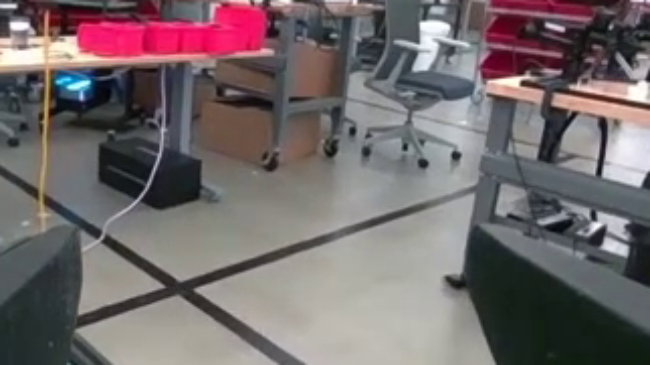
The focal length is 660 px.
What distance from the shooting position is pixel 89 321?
2.13 m

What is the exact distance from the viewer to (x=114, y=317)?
2.17 metres

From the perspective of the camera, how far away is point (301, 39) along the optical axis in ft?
11.79

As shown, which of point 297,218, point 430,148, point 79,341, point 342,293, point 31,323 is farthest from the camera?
point 430,148

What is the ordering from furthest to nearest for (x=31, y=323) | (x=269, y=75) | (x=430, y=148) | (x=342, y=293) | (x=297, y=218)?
(x=430, y=148) > (x=269, y=75) > (x=297, y=218) > (x=342, y=293) > (x=31, y=323)

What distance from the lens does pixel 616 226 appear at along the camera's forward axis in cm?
308.8

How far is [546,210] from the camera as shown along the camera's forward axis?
2989 mm

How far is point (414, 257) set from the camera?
116.84 inches

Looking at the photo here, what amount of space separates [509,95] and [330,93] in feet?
5.06

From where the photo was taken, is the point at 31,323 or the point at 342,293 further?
the point at 342,293

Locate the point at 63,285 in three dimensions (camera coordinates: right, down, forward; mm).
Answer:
(-38, 15, 91)

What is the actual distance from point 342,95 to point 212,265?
1666 mm

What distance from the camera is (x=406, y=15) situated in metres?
4.07

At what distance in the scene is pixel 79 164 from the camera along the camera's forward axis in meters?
3.46

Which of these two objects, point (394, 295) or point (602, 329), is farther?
point (394, 295)

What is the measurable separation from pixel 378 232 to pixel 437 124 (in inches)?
81.72

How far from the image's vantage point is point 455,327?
2464 mm

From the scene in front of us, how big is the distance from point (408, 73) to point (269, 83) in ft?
3.19

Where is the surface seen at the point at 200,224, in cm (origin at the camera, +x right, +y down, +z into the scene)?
(-57.2, 19.3, 294.5)

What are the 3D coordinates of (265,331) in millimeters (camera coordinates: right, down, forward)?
(-209, 502, 2230)

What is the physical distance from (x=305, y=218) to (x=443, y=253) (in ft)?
2.08

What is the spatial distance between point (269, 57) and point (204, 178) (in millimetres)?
743

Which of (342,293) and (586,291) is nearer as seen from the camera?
(586,291)
